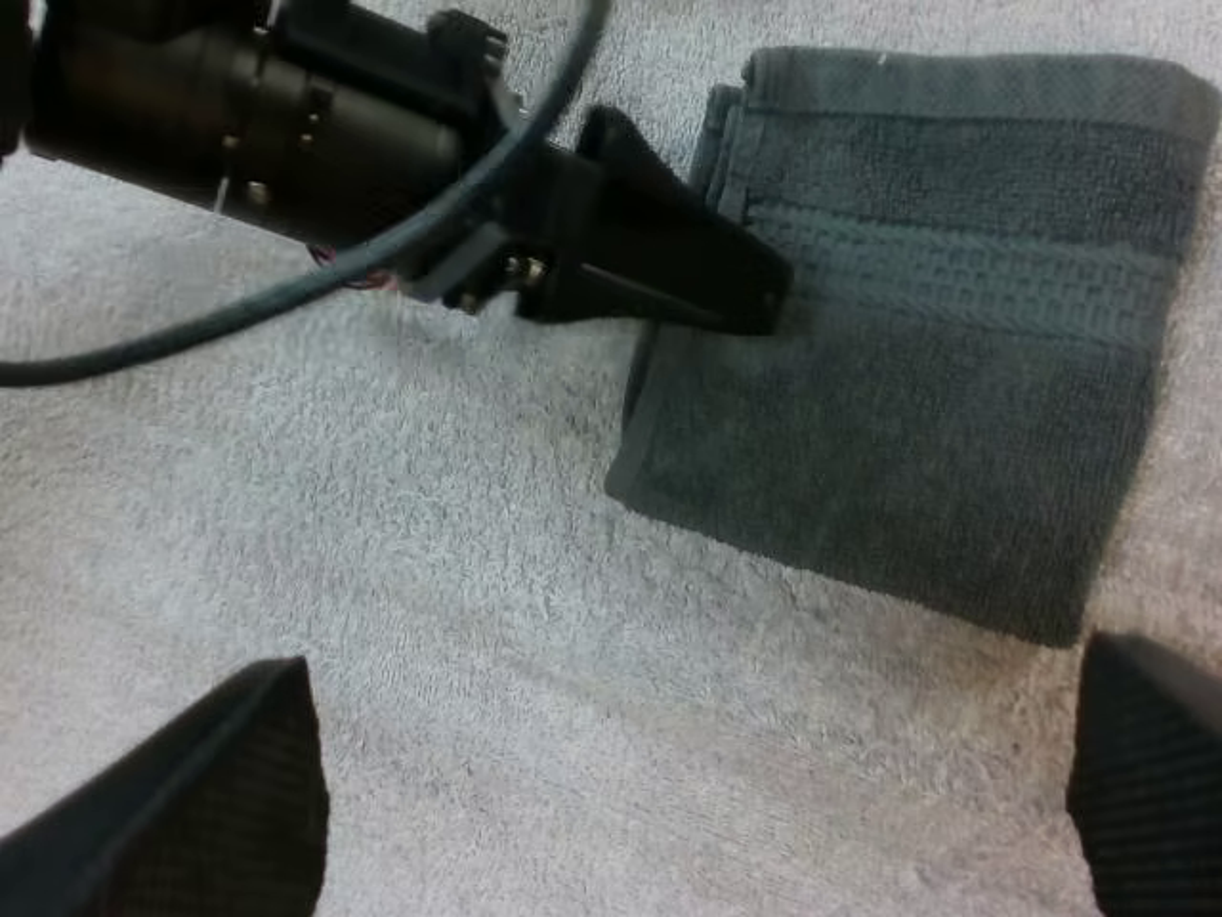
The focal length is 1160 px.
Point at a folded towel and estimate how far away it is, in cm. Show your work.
Location: (936, 383)
Endpoints: (838, 577), (988, 58)
Apparent size = √((988 - 838)² + (577 - 58)²) = 540 px
True size ≈ 16.7 cm
Depth = focal length · true size / apparent size = 1160 · 16.7 / 540 = 35.9 cm
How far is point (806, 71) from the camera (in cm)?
38.4
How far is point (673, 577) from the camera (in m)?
0.373
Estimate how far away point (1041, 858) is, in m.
0.323
